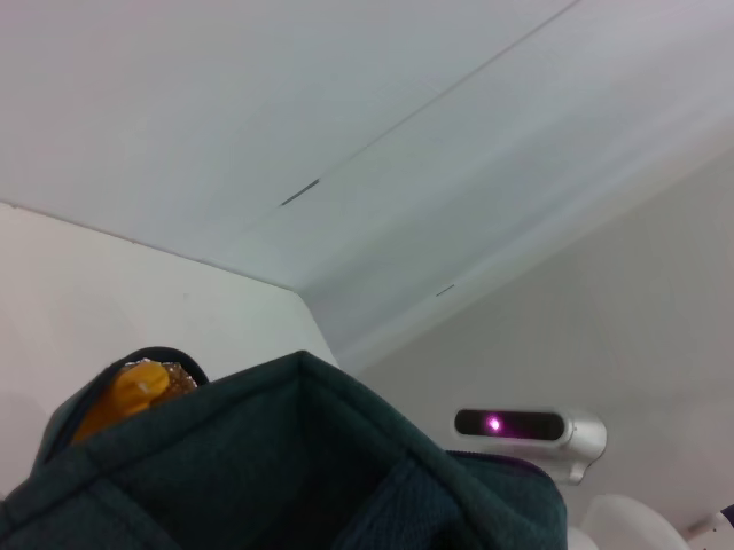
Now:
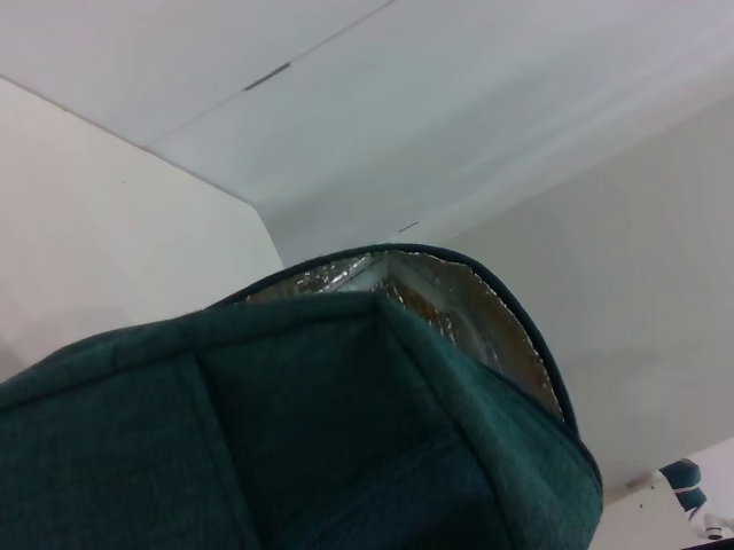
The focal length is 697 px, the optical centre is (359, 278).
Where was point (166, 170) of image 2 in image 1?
[219, 275]
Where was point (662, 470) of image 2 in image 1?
[723, 511]
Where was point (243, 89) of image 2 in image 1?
[281, 204]
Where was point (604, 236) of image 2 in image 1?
[638, 283]
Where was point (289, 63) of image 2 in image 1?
[319, 179]
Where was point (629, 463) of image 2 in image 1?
[686, 506]
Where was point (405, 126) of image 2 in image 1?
[428, 210]
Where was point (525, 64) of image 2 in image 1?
[532, 147]
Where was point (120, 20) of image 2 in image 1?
[177, 172]
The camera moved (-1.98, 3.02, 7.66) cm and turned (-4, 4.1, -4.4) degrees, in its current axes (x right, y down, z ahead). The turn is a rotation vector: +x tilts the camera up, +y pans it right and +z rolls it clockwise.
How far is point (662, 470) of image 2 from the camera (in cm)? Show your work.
In image 1: (723, 511)
Lens distortion: small
Without the rotation = (723, 511) rotated by (4, -4.1, 4.4) degrees = (639, 475)
Shift in x = 639 - 662 = -23 px
Pixels from centre = 639 - 359 = 280 px
Depth = (focal length · move right - pixels from centre · move ahead) / shift = (697 · (-1.98) - 280 · 7.66) / (-23) = (-1380.06 - 2144.8) / (-23) = -3524.86 / (-23) = 153.3 cm
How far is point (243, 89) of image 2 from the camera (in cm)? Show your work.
In image 1: (281, 204)
Lens distortion: small
Without the rotation = (281, 204) rotated by (4, -4.1, 4.4) degrees = (237, 145)
Shift in y = 145 - 89 = 56 px
Pixels from centre = 145 - 278 = -133 px
Depth = (focal length · move down - pixels from centre · move ahead) / shift = (697 · 3.02 - (-133) · 7.66) / 56 = (2104.94 - (-1018.78)) / 56 = 3123.72 / 56 = 55.8 cm
